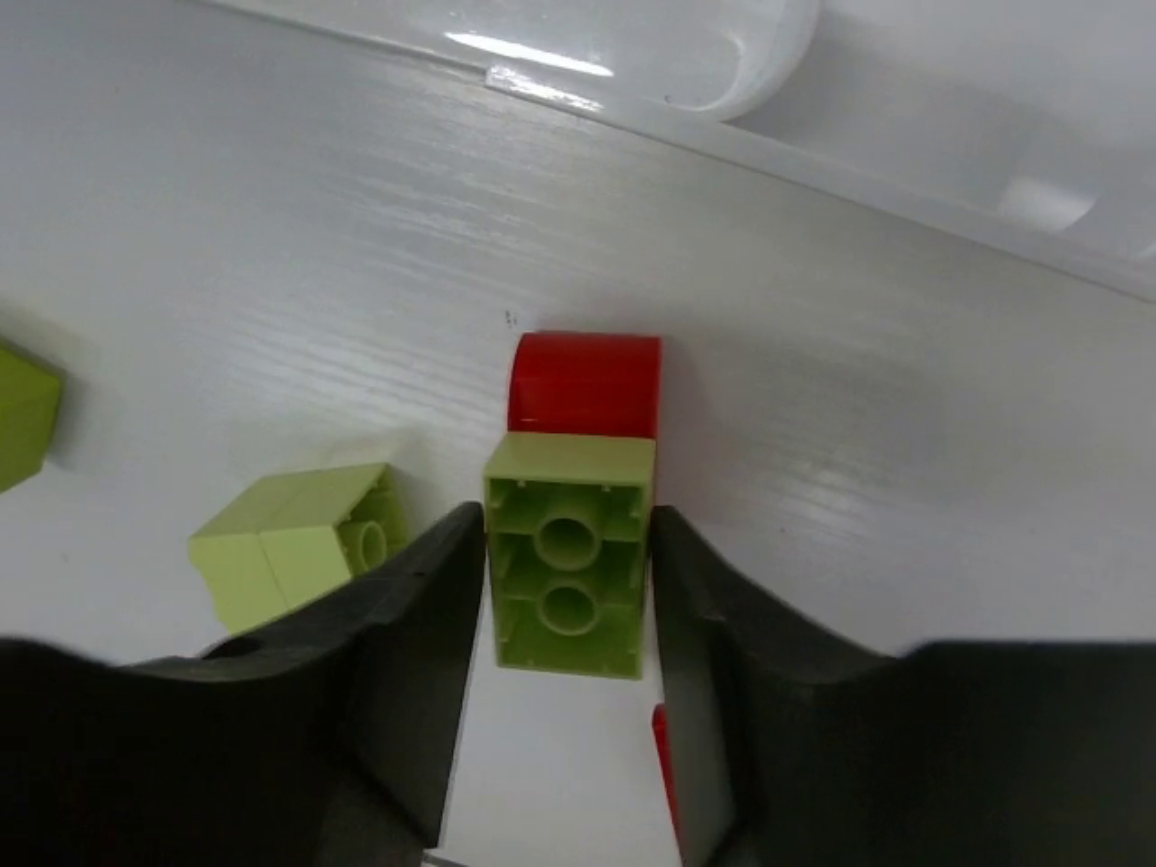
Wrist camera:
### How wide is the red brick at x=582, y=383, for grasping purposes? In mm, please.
About 22 millimetres

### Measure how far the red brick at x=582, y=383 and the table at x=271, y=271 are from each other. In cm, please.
About 8.1 centimetres

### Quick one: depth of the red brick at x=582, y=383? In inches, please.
About 5.7 inches

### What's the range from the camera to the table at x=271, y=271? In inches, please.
About 6.5 inches

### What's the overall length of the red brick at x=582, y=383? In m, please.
About 0.031 metres

